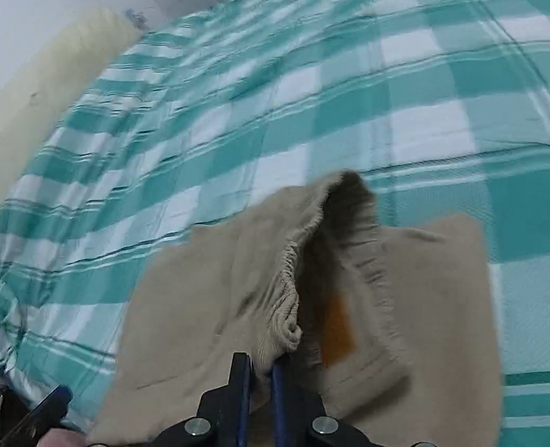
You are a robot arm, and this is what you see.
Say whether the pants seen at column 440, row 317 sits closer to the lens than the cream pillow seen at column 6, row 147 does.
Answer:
yes
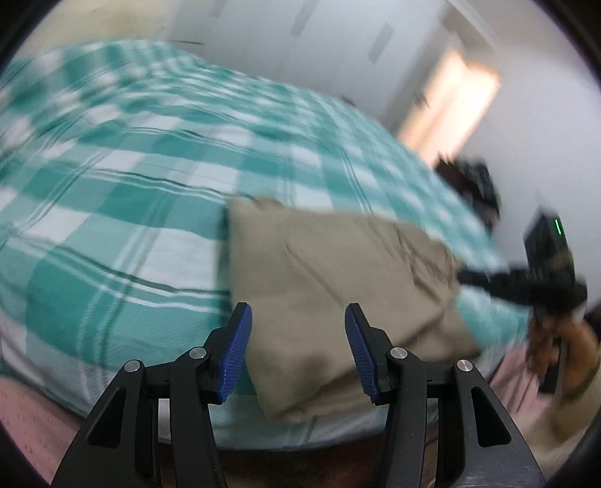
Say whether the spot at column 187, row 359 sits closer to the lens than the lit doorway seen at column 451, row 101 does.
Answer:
yes
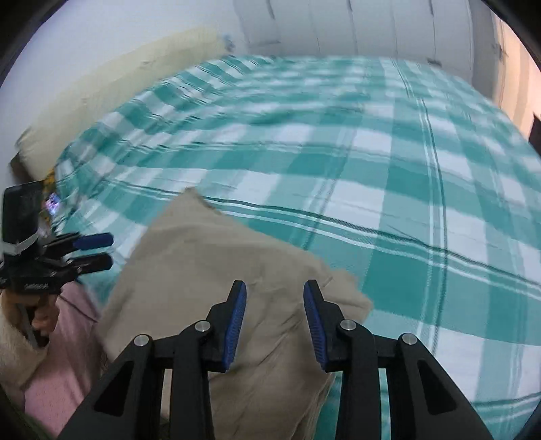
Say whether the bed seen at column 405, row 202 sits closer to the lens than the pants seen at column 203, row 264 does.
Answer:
no
